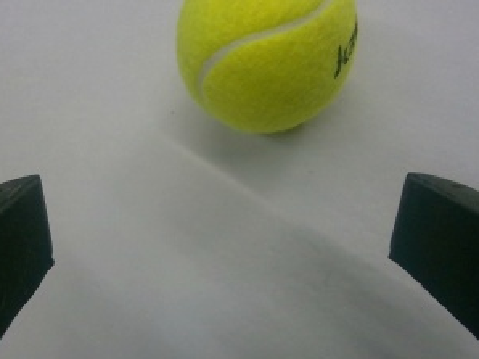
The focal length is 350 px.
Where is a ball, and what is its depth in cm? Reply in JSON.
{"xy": [267, 61], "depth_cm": 10.5}
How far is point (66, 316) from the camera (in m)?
0.145
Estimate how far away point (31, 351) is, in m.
0.143
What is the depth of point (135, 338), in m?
0.135
